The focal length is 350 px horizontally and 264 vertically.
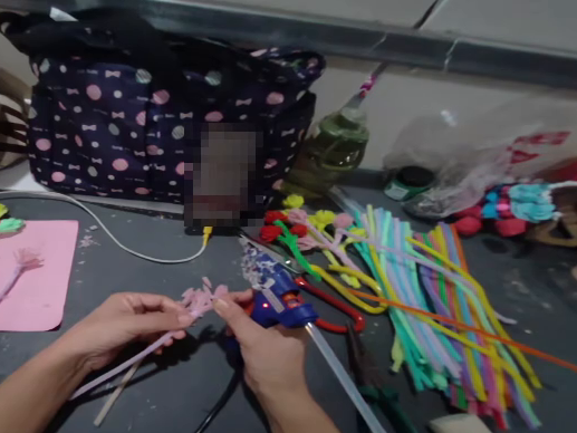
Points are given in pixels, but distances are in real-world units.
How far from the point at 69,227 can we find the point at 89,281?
11.5 cm

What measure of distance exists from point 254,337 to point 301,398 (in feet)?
0.243

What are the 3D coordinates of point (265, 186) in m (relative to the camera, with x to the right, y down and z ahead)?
(-0.036, -0.056, 0.538)

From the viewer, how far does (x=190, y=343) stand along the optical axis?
358mm

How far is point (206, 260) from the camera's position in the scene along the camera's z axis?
1.508 feet

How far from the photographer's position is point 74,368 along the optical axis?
242 mm

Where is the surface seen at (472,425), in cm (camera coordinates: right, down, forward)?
(17.2, 27.0, 38.6)

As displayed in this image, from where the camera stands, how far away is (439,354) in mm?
441

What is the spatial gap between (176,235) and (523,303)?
506mm

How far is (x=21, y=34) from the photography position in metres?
0.361

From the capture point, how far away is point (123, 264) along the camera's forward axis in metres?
0.407

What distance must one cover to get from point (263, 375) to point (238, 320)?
0.061 metres

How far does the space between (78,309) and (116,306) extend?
0.309ft

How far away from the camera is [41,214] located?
1.406ft

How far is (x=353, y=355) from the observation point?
1.359ft

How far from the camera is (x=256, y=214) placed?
537 millimetres

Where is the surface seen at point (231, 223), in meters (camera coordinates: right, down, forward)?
(-0.079, 0.013, 0.511)

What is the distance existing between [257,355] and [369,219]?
0.379m
